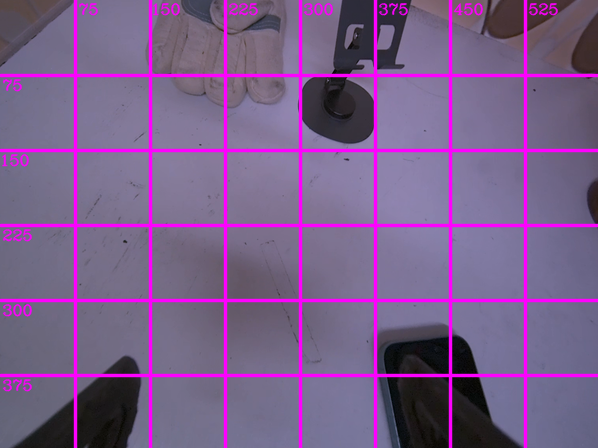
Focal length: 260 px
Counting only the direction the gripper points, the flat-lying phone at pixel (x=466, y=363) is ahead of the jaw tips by 6.7 cm.
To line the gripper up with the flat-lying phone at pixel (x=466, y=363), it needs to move 14.6 cm right.
